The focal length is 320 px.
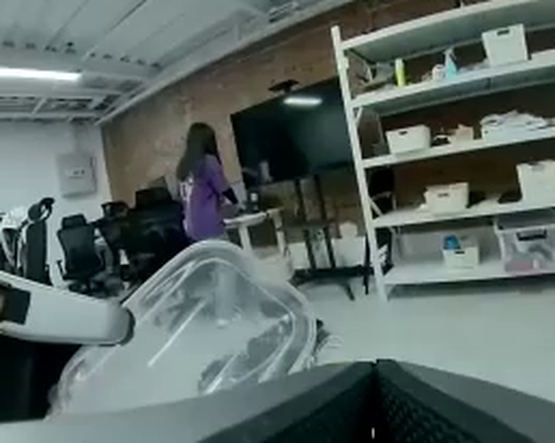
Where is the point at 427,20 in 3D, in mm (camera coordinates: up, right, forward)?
(1332, 914, 1727)

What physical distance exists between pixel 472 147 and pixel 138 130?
4.387 meters

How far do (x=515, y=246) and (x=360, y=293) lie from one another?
4.354 ft

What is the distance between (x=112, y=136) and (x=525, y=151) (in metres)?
5.522

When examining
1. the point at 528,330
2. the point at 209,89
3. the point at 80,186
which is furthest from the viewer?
the point at 80,186

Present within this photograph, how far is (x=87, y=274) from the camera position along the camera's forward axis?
4169 millimetres

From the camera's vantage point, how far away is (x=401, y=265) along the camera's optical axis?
97.54 inches

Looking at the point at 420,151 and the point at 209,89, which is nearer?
the point at 420,151

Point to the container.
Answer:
[196, 310]

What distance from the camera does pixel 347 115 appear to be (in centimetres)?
217.1

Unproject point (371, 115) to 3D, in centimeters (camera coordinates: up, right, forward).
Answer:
(90.4, 76.0, 255.8)

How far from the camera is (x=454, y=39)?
1.988 m

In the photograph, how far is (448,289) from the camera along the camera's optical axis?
2.167 metres

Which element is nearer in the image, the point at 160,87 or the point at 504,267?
the point at 504,267

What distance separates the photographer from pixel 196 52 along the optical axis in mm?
3700

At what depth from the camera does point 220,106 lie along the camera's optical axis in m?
3.652

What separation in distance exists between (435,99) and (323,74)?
1130 mm

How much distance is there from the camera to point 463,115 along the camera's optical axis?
2.202 metres
